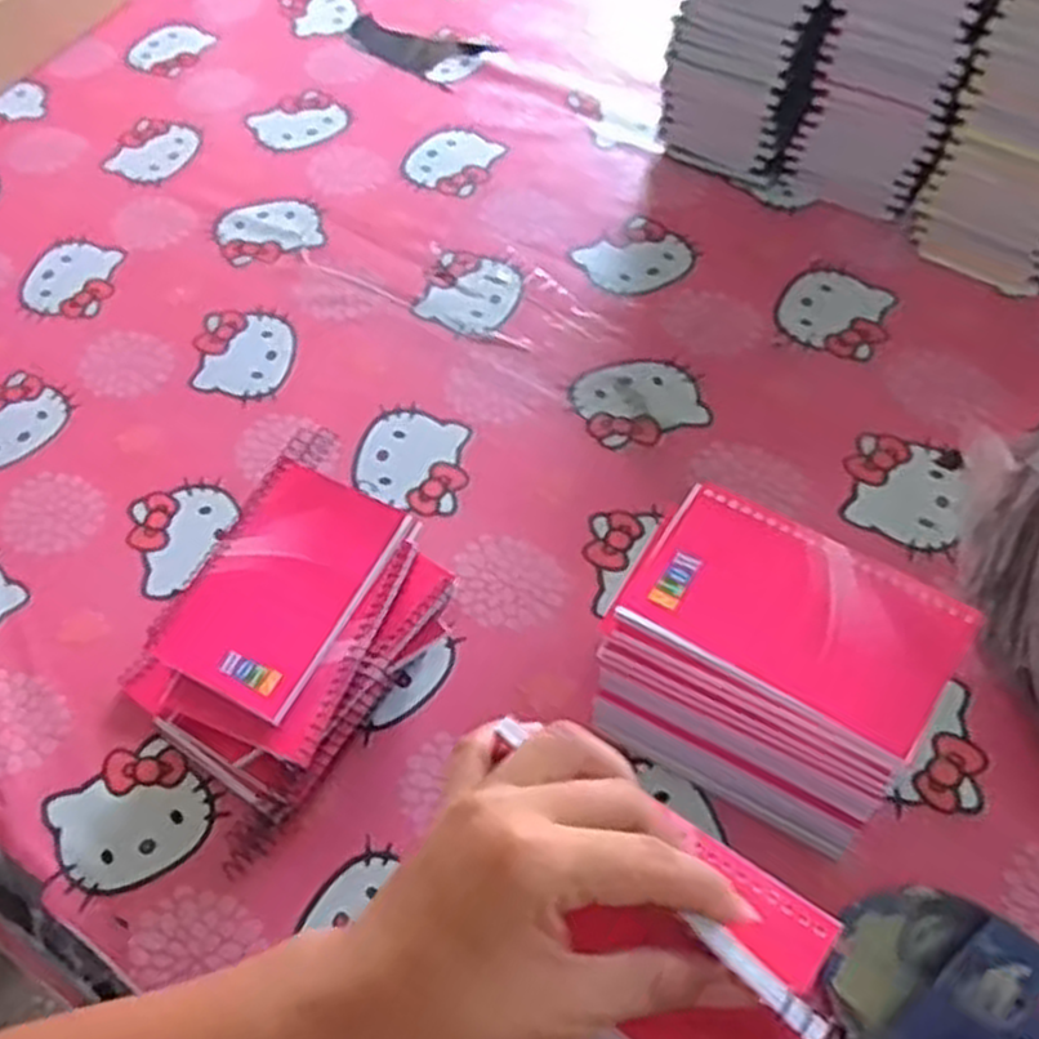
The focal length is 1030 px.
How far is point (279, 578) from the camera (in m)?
0.524
